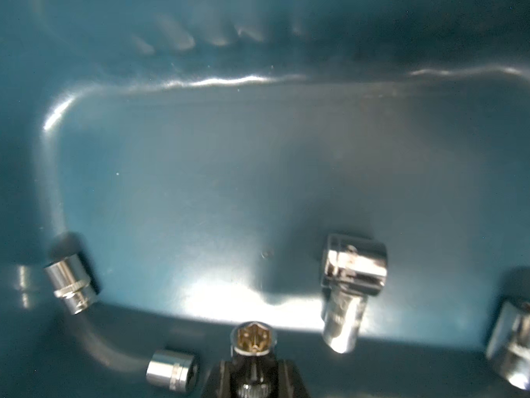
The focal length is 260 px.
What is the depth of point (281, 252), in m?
0.114
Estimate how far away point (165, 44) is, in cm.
9.5
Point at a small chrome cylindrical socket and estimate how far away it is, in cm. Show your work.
Pixel: (68, 274)
Opposite edges: (59, 260), (84, 309)
Span in pixels = sqrt((84 - 59)^2 + (309 - 260)^2) = 55 px
Real span ≈ 2.6 cm
Distance = focal length * real span / span in pixels = 260 * 2.6 / 55 = 12.3 cm
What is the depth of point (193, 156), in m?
0.111
